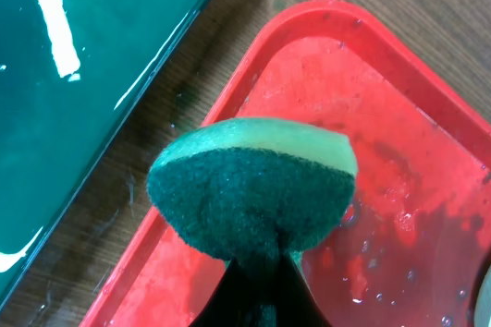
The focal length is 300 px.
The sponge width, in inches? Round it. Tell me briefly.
Somewhere near 2 inches.

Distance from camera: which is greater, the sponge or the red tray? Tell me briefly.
The red tray sits farther back.

